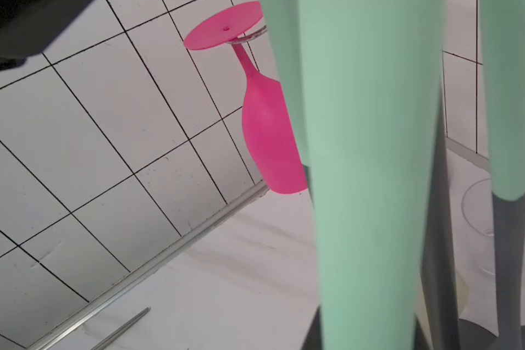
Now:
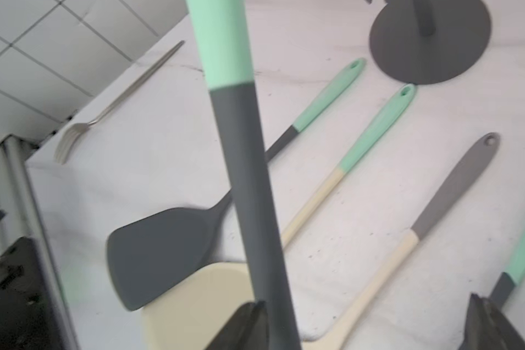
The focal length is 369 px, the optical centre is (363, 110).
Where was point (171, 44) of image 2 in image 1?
[134, 311]
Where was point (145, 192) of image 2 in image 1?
out of view
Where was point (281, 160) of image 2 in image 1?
out of view
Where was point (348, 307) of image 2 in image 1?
out of view
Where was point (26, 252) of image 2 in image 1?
out of view
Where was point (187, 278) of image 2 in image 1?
out of view
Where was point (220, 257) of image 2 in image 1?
out of view
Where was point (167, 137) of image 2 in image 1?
out of view
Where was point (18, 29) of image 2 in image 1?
out of view
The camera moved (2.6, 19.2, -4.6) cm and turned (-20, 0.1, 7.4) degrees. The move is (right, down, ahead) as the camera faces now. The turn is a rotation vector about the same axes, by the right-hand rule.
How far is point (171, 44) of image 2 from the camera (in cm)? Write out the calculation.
Same point in image 1: (134, 311)
Lens distortion: small, but non-square pixels can throw off triangulation
Estimated depth ≈ 57.3 cm
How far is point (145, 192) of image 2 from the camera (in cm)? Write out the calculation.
Same point in image 1: out of view, so can't triangulate
Estimated depth ≈ 44.1 cm
